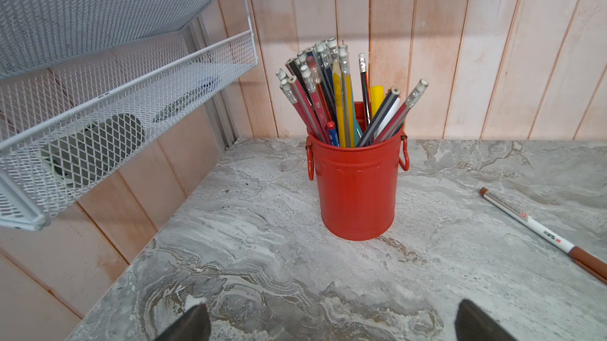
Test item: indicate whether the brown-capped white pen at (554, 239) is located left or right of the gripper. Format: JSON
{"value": "right"}

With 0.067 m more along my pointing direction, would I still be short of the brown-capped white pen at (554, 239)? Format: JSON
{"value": true}

